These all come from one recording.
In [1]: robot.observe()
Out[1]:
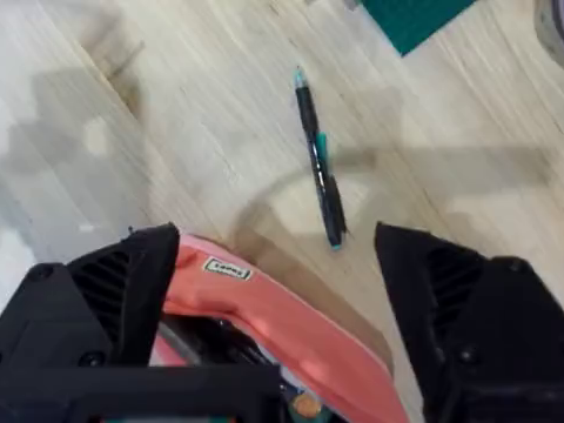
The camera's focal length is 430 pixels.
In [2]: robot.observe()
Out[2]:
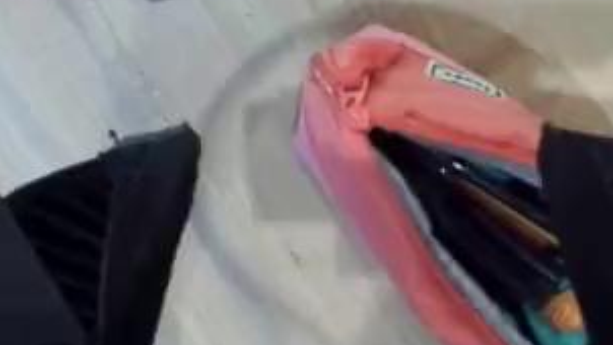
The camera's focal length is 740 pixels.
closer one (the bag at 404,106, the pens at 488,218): bag
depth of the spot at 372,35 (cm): 34.9
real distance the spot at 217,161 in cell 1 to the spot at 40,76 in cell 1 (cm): 17.8
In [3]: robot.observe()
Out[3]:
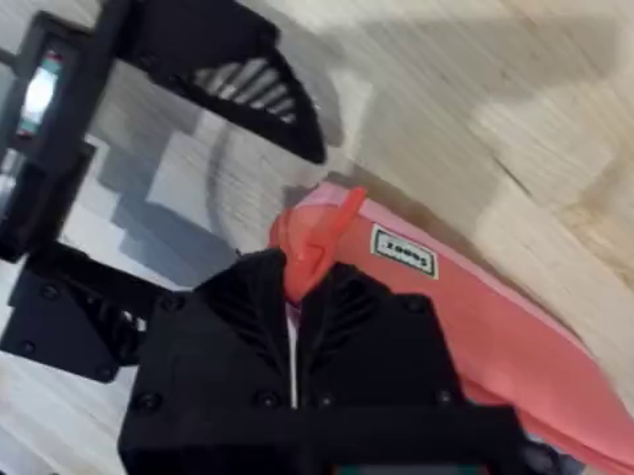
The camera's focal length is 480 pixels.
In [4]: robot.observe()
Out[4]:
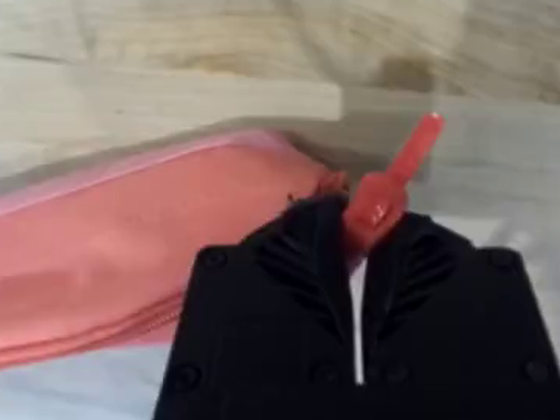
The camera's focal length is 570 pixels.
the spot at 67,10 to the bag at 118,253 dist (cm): 10.4
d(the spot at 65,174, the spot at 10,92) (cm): 4.6
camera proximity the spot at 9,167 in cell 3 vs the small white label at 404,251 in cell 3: spot at 9,167 in cell 3
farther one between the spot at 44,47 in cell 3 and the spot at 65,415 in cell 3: spot at 65,415 in cell 3
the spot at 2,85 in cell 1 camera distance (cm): 38.0
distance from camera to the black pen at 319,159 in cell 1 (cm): 34.1
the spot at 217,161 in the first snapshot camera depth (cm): 35.9
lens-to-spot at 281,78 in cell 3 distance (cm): 20.1
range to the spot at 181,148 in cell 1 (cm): 36.3
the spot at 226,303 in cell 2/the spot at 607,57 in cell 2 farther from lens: spot at 226,303 in cell 2
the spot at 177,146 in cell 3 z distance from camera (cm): 29.8
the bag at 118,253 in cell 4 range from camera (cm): 24.4
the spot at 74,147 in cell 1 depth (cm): 37.6
